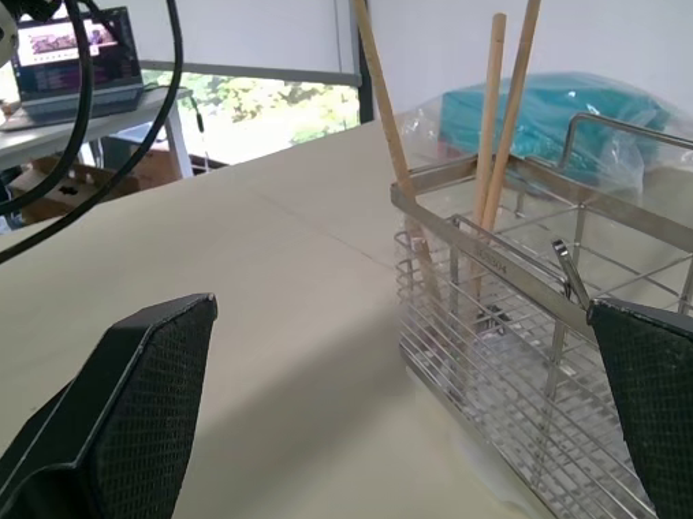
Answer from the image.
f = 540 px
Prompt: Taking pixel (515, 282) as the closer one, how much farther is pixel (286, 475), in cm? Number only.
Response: 8.3

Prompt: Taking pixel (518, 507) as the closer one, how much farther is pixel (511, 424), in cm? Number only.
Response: 4.5

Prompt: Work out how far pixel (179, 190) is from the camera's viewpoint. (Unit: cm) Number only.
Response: 70.8

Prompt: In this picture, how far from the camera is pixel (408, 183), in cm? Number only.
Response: 31.0

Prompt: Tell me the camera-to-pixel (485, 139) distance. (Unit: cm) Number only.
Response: 34.3

